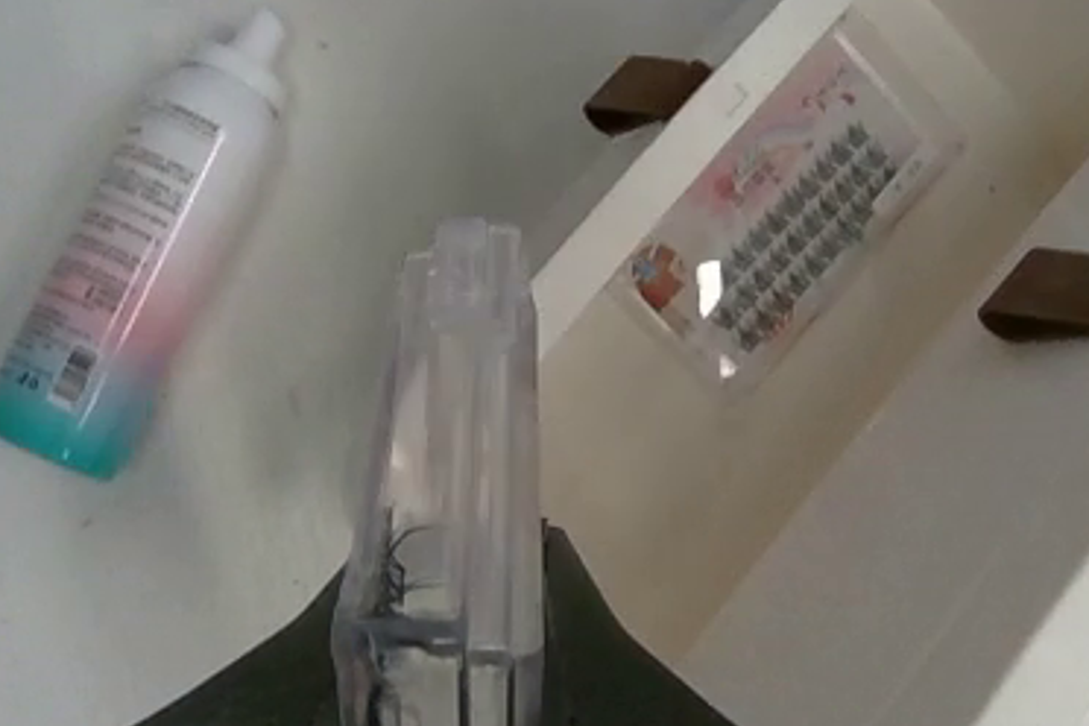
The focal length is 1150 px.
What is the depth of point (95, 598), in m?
0.38
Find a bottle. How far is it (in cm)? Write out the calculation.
Position in the image: (100, 335)
Edge pixels: (43, 455), (265, 10)
Apparent span = sqrt((265 - 43)^2 + (455 - 10)^2) = 497 px
Actual span: about 15.6 cm
Depth = focal length * actual span / apparent span = 1150 * 15.6 / 497 = 36.1 cm
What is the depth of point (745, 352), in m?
0.35
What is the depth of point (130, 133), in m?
0.35
